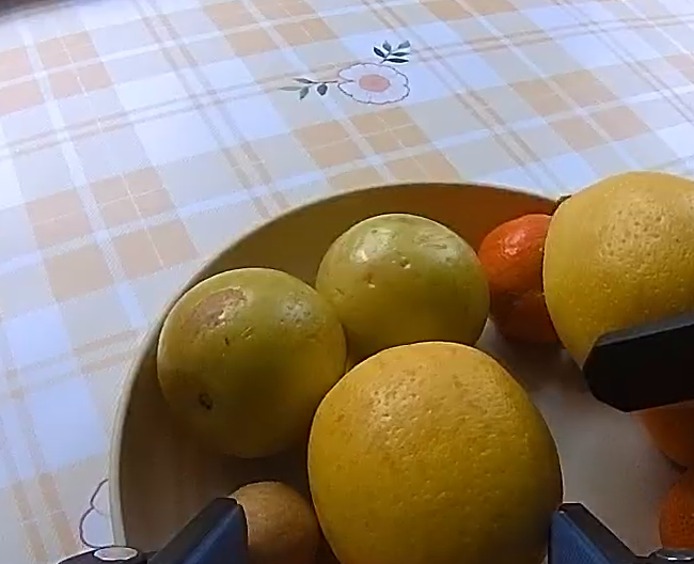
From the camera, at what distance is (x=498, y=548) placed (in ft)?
0.480

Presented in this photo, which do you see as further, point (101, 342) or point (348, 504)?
point (101, 342)

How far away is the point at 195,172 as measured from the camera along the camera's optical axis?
0.285m

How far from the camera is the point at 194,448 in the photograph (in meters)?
0.192

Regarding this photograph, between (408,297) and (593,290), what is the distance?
0.050 m

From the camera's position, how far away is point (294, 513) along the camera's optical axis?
0.174 metres

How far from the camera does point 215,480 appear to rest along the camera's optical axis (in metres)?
0.193

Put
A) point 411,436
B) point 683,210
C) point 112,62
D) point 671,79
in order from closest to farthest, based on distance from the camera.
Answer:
point 411,436 < point 683,210 < point 112,62 < point 671,79

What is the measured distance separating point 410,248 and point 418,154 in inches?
4.16

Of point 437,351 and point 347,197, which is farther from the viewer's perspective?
point 347,197

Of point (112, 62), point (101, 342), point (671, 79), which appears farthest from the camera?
point (671, 79)

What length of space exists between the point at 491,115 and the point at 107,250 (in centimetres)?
16.8

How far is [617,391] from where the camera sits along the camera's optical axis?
0.166 meters

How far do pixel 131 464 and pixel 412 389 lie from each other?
0.070 meters

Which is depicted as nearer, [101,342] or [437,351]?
[437,351]

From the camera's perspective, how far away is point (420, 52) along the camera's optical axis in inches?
13.93

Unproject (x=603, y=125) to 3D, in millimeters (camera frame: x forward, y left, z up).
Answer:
(337, -113, 70)

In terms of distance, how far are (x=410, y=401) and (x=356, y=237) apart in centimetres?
6.7

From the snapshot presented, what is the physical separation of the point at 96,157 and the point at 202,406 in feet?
0.458

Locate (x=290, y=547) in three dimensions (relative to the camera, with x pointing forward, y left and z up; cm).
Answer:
(17.0, 1.3, -5.8)

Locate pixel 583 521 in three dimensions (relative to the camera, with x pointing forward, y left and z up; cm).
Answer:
(12.7, -4.0, -4.0)

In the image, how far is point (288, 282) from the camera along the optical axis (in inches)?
7.84

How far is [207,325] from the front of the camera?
0.607 feet
